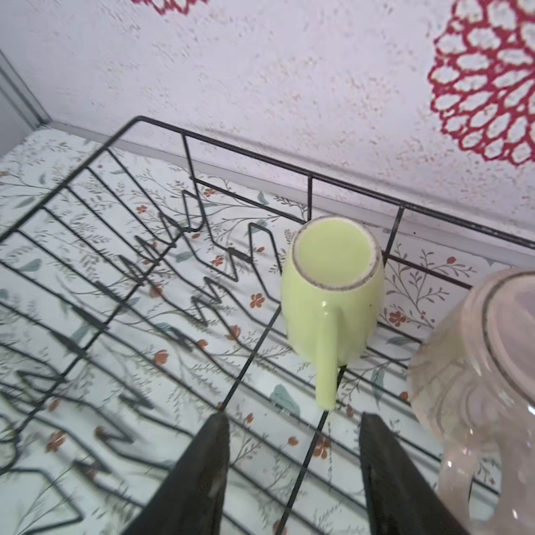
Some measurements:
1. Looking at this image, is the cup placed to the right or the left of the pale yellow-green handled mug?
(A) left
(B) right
(B) right
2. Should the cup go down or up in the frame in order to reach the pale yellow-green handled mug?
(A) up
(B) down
(A) up
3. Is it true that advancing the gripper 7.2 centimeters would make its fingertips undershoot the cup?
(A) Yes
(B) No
(B) No
